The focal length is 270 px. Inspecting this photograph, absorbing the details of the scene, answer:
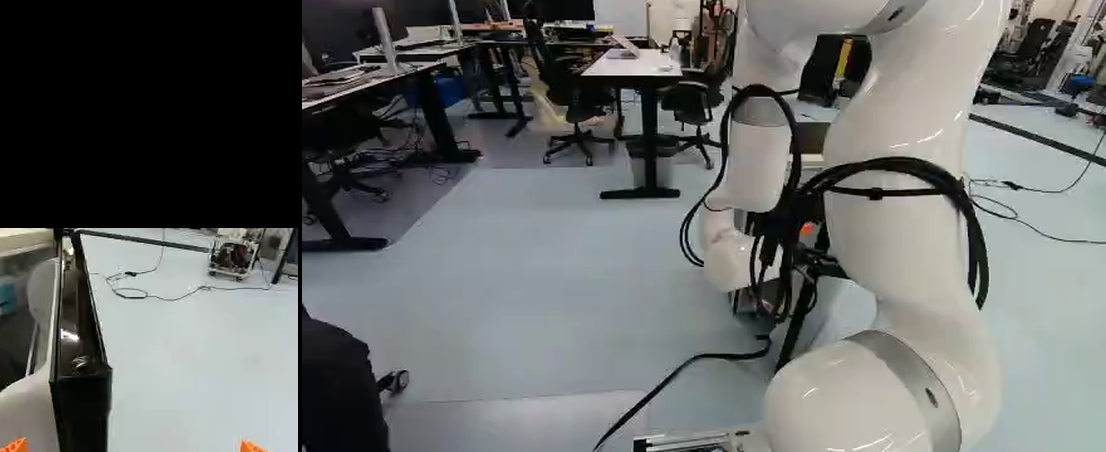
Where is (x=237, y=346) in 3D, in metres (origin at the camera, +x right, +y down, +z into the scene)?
(0.626, 0.056, 1.952)

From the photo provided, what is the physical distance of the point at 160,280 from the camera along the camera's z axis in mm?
3068

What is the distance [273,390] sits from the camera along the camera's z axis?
1.54 metres

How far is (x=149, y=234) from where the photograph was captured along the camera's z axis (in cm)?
522.5

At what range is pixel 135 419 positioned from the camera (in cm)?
118.8

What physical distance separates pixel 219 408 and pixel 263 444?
0.26 meters

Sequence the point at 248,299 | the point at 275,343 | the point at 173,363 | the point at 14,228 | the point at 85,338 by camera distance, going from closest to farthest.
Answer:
the point at 85,338 → the point at 14,228 → the point at 173,363 → the point at 275,343 → the point at 248,299

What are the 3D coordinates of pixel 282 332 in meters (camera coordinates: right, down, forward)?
(1.071, -0.044, 2.244)

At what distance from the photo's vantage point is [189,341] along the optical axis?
192.7 centimetres

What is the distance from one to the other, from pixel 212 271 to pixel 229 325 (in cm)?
150.6

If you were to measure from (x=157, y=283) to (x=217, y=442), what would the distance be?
82.46 inches

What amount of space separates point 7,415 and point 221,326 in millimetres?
2127

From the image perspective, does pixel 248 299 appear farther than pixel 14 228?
Yes

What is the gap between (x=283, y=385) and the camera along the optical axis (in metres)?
1.60

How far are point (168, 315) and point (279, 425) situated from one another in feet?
4.13

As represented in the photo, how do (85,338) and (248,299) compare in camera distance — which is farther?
(248,299)

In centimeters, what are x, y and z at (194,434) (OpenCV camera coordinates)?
(20.5, 42.2, 115.7)

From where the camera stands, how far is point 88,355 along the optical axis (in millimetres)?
173

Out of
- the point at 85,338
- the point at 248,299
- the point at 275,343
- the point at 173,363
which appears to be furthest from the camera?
the point at 248,299

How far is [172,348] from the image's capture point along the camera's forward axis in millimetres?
1812

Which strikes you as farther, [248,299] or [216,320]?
[248,299]

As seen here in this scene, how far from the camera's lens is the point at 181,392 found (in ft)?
4.63

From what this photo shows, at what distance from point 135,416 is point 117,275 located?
2132 mm
